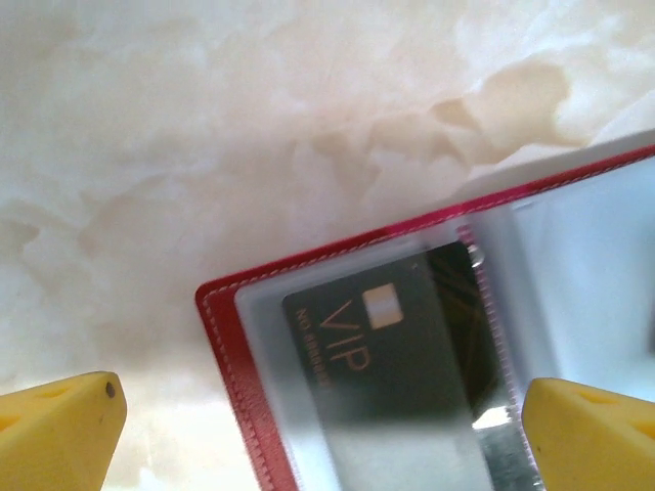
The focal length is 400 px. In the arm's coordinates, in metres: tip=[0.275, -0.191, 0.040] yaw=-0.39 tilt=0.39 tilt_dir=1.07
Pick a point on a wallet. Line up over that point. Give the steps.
Wallet: at (381, 353)
Going straight down, the gripper lands at: (320, 361)
Offset right in the image ≈ 0.017 m
Offset up in the image ≈ 0.003 m
Image right, in the arm's axes = (cos(yaw), sin(yaw)) = (cos(-0.39), sin(-0.39)) = (0.925, -0.380)
Image up, in the arm's axes = (-sin(yaw), cos(yaw)) = (0.380, 0.925)
Move = offset right × image right + offset up × image up = 0.017 × (0.925, -0.380) + 0.003 × (0.380, 0.925) = (0.017, -0.004) m
Goal = tip + move = (0.275, -0.191) + (0.017, -0.004) = (0.292, -0.195) m
Distance to move = √(0.017² + (-0.004)²) = 0.017 m
Lined up before moving (within 0.02 m)? 0.017 < 0.02, so yes
